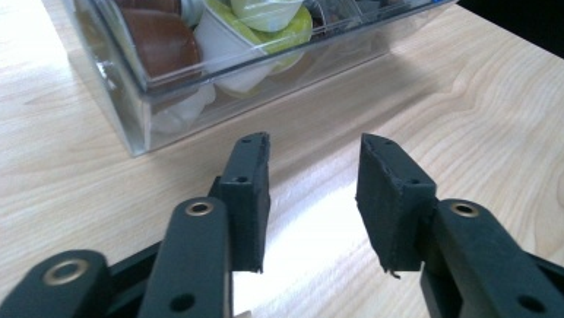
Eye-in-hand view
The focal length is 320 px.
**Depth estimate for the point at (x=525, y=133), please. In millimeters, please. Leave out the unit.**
263

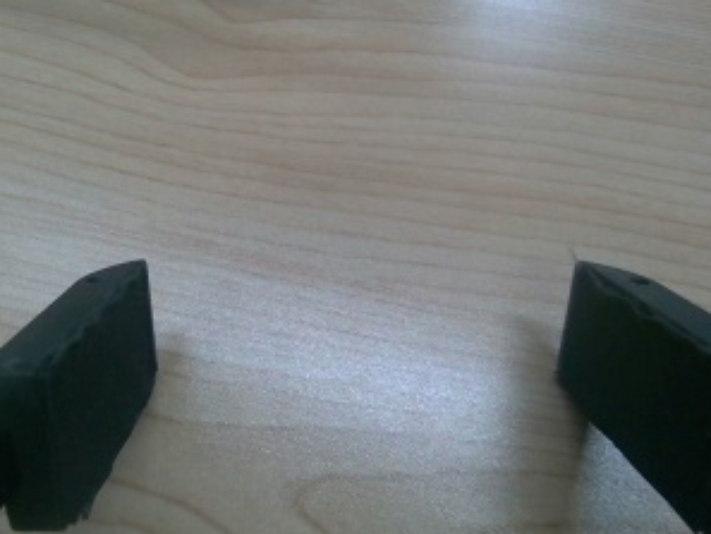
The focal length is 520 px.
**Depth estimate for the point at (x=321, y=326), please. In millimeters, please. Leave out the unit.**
107

